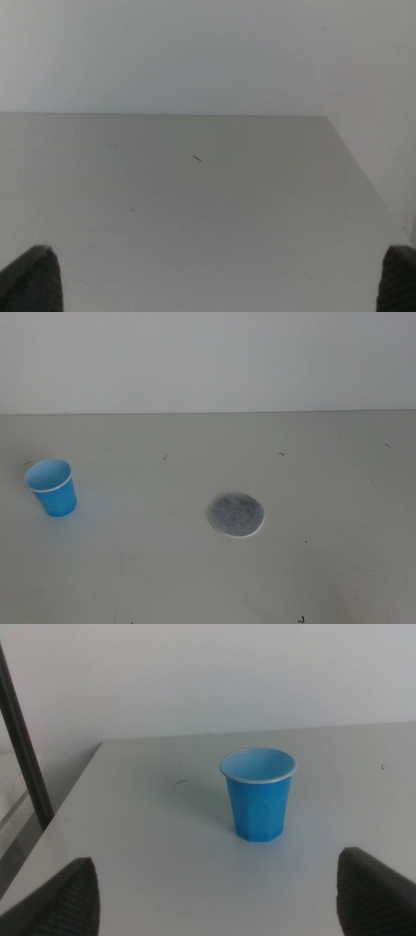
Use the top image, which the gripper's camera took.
[request] ok so the point at (291, 240) and the point at (140, 46), which one is further away from the camera in this shot
[reply] point at (140, 46)
[request] How long would a straight line from the point at (113, 218) to the point at (140, 46) be (inches)? Number only.
[reply] 9.7
[request] Distance of the point at (113, 218) from the lens (inches)? Number only.
[reply] 17.6
[request] Depth-wise, the point at (60, 50) or the point at (351, 279): which comes first?
[reply] point at (351, 279)
